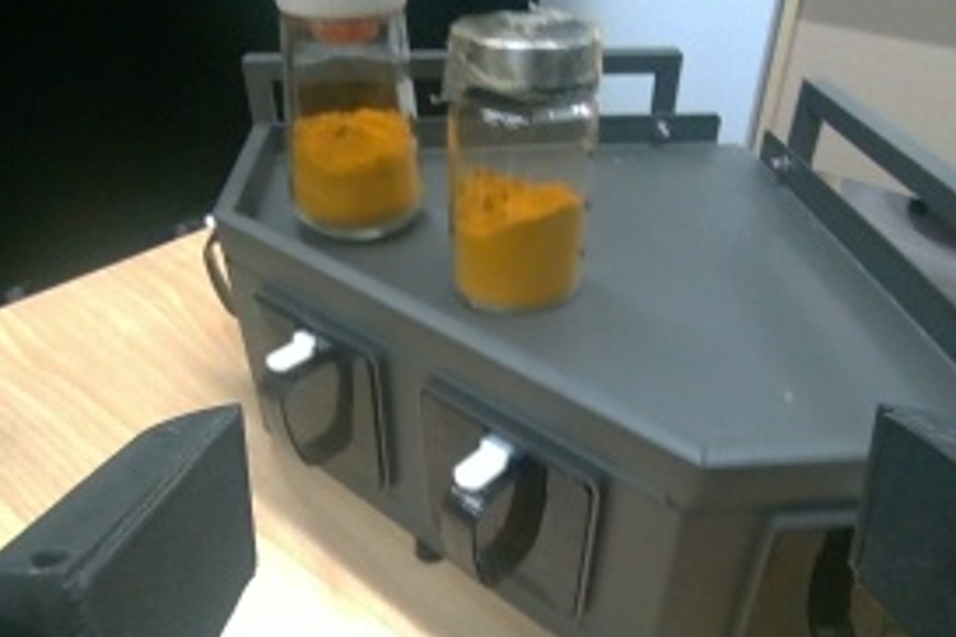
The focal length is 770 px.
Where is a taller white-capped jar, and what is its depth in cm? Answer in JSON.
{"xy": [344, 26], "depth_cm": 31.2}
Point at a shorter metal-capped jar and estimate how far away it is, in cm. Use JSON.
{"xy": [523, 68], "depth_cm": 26.2}
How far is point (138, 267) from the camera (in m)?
0.651
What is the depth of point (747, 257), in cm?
36.9
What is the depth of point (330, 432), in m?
0.365
